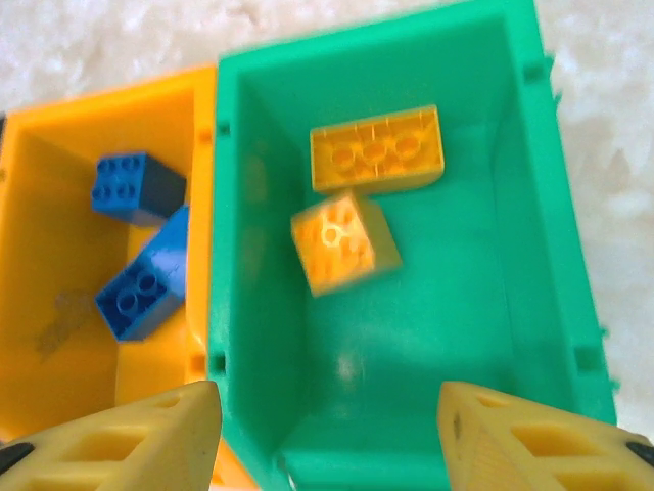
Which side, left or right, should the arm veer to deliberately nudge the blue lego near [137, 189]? left
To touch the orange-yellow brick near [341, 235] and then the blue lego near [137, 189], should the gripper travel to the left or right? left
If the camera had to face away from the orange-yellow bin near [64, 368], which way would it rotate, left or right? right
